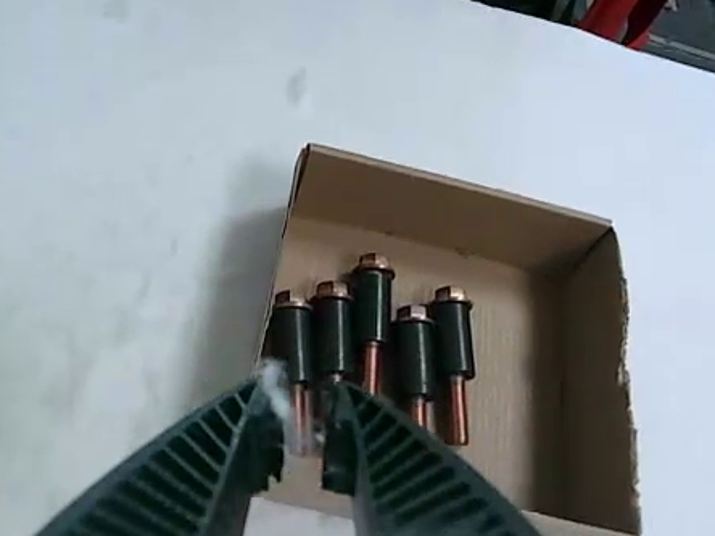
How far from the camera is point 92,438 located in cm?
29.5

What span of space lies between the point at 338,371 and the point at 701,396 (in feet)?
0.642

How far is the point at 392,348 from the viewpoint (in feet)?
1.114

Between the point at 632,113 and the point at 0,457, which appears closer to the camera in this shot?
the point at 0,457

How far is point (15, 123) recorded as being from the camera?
0.359 meters

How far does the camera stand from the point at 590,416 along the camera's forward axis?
0.330 metres

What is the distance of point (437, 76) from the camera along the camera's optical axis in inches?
17.70

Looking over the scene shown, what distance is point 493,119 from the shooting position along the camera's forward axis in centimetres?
44.1

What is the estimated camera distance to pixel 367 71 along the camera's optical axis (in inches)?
17.24

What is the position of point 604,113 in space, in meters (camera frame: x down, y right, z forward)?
(-0.098, 0.156, 0.468)

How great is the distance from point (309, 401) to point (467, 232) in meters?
0.117

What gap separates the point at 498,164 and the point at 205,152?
167mm

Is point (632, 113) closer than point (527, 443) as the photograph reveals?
No

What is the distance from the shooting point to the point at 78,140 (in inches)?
14.29

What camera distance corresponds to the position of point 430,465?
0.108 m

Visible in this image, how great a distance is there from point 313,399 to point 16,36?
255 mm

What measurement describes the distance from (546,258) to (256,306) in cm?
15.0

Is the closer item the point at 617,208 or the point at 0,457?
the point at 0,457

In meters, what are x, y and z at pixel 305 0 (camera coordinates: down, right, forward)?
(-0.167, -0.033, 0.456)

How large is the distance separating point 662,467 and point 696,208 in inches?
6.65

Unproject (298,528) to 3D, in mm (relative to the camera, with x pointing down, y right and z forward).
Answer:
(108, -24, 299)
